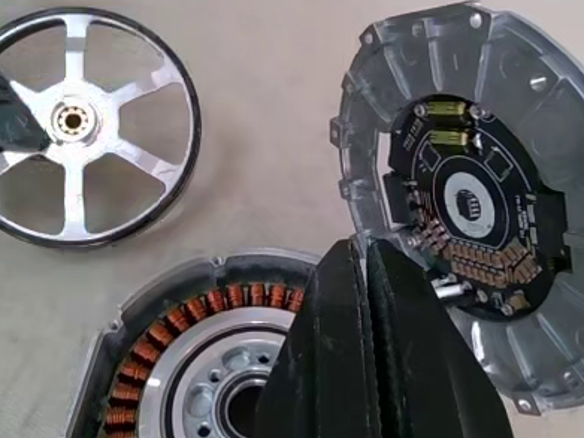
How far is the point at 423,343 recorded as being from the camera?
7.4 cm

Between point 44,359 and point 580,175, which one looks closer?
point 580,175

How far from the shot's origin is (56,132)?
192 mm

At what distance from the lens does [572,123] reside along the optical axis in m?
0.088

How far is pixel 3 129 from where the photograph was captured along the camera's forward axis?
0.580ft

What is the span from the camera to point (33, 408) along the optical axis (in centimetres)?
17.6

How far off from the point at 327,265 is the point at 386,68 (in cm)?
4.9

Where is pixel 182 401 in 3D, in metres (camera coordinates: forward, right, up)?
(0.151, -0.027, -0.045)

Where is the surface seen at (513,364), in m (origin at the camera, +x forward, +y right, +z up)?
(0.112, 0.041, -0.027)

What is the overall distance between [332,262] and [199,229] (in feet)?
0.403

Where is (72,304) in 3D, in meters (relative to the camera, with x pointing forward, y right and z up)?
(0.193, -0.071, -0.027)

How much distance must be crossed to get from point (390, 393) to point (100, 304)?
0.141m

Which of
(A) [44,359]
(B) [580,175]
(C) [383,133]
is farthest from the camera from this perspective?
(A) [44,359]

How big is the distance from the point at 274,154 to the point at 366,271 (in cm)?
14.6

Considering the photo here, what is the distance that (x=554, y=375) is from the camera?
10.3cm

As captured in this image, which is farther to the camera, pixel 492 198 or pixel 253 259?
pixel 253 259

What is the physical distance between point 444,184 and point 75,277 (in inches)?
5.16

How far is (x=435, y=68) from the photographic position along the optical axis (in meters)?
0.107

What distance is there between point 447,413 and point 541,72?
0.177ft

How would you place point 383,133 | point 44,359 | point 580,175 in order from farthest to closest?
point 44,359 → point 383,133 → point 580,175

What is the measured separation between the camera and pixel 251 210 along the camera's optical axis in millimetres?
215

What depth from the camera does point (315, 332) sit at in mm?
76
